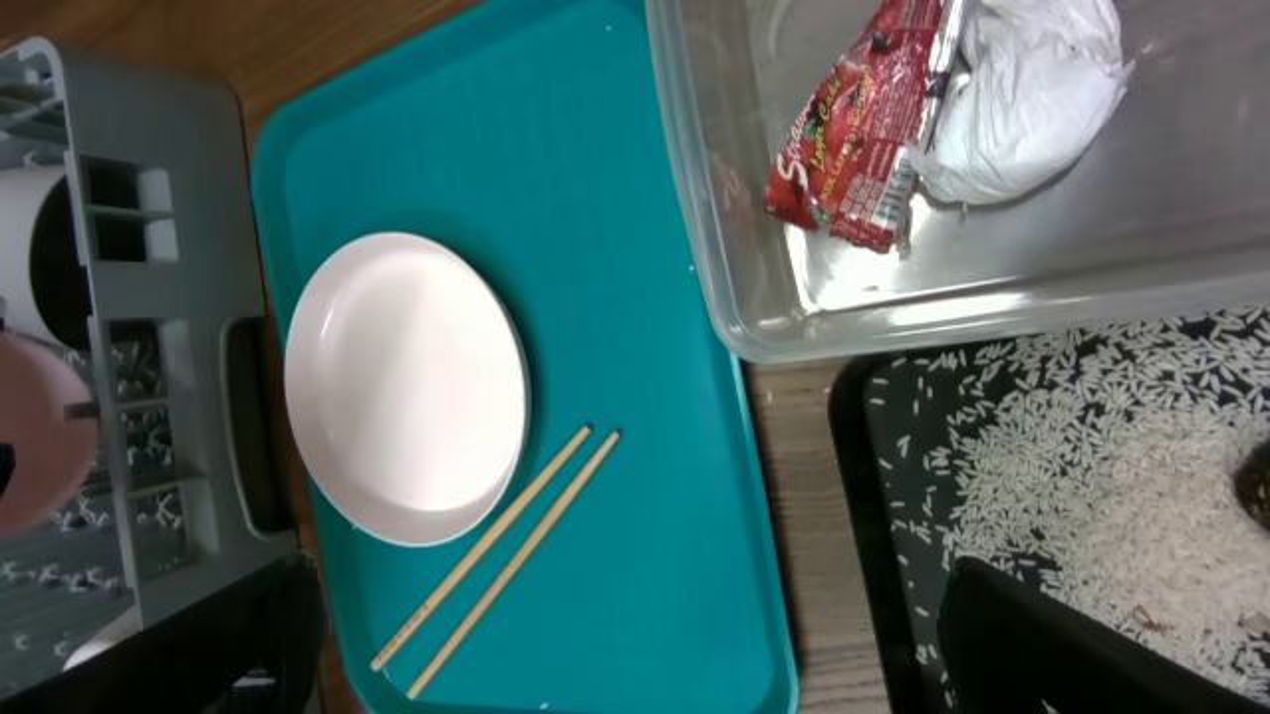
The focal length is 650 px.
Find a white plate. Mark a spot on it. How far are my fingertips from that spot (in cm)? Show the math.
Where the fingertips would meet: at (628, 590), depth ≈ 9.5 cm
White plate: at (407, 383), depth ≈ 40.4 cm
Forward = object depth - fingertip depth = 40.4 - 9.5 = 30.9 cm
Right of the fingertips ≈ -13.9 cm
Down from the fingertips ≈ -1.6 cm
Distance = √(forward² + right² + down²) = √(30.9² + (-13.9)² + (-1.6)²) = 33.9 cm
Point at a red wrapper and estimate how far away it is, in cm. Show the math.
Location: (840, 181)
Opposite edges: (808, 101), (920, 129)
Size in pixels = √((920 - 808)² + (129 - 101)²) = 115 px
Physical size ≈ 4.6 cm
Depth = focal length · physical size / size in pixels = 650 · 4.6 / 115 = 26.0 cm
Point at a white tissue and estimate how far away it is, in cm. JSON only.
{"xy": [1024, 118], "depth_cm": 22.5}
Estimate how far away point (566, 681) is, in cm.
37.4
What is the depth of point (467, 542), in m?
0.396
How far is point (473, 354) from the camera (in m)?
0.382
